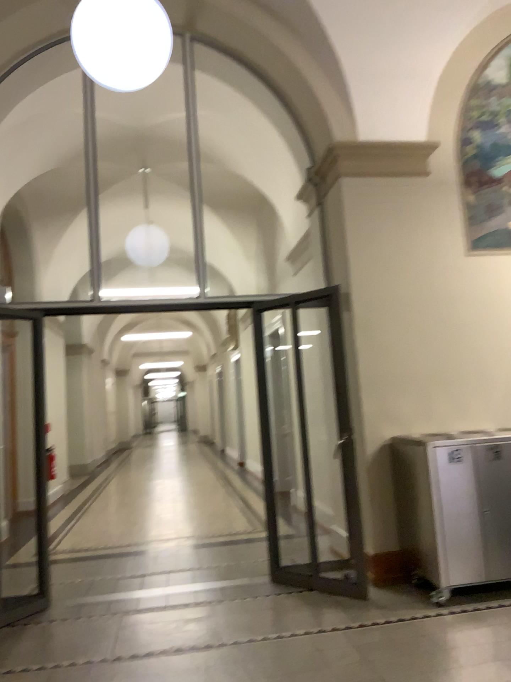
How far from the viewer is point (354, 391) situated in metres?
4.22

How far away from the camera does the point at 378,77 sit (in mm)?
4492

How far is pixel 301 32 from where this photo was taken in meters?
4.41

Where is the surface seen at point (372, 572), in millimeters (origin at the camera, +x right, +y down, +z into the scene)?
(832, 1682, 3980)

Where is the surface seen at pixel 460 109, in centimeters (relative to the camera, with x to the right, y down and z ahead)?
(171, -186, 470)

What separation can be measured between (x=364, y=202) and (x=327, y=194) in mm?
299

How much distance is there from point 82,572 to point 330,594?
2.19m

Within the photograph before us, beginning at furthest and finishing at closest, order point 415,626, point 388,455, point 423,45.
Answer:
1. point 423,45
2. point 388,455
3. point 415,626

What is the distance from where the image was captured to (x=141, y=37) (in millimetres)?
2744

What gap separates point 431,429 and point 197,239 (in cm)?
224

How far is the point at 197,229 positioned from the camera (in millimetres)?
4059

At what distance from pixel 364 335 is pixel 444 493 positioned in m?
1.29

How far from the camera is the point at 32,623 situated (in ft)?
12.1

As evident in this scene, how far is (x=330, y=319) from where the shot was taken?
4.23 metres

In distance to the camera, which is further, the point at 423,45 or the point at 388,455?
the point at 423,45

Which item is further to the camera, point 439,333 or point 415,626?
point 439,333

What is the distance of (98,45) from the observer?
269 cm

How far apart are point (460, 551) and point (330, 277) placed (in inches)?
83.5

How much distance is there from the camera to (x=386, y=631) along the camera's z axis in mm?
3186

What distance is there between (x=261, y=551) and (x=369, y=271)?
2.56 meters

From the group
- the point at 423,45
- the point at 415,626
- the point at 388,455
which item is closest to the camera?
the point at 415,626

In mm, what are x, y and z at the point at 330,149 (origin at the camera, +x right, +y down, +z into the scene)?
(608, -1481, 4547)
